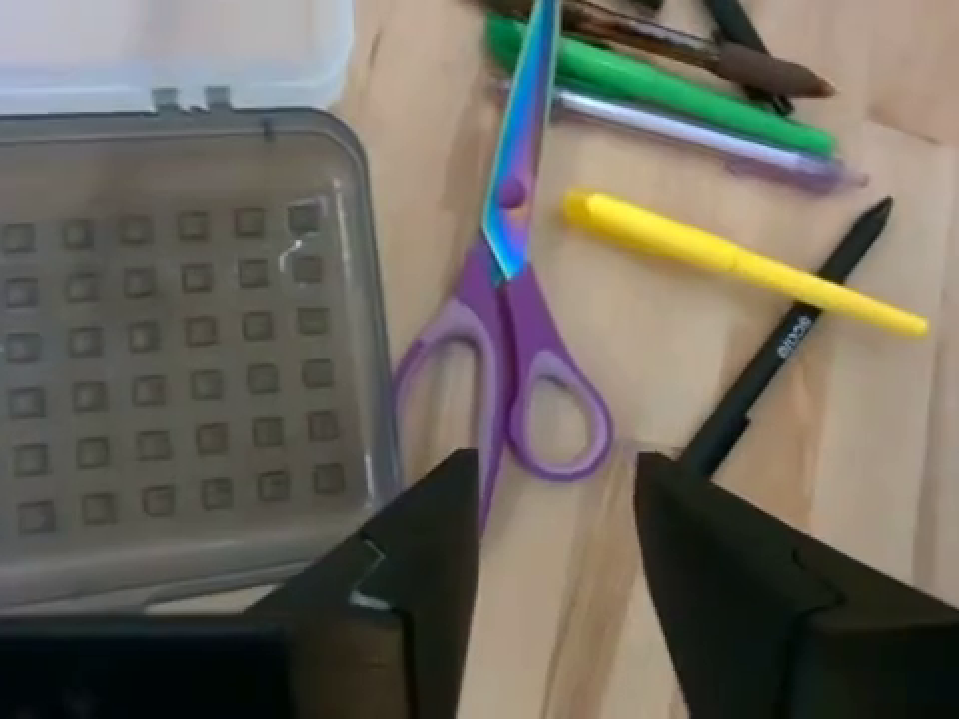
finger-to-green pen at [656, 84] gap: 17 cm.
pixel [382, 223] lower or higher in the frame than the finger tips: Higher.
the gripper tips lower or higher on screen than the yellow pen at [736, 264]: Lower.
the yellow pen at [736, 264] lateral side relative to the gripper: Right.
